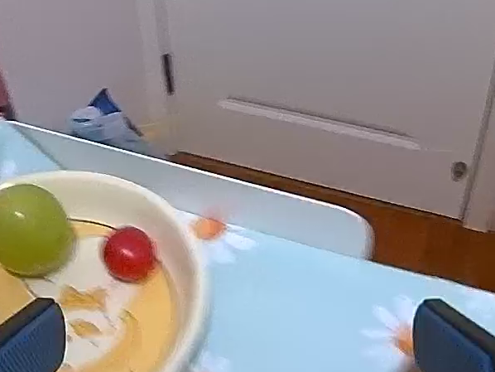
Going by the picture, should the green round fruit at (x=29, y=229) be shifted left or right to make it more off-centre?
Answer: left
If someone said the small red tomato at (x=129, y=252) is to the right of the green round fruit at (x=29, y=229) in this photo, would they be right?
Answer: yes
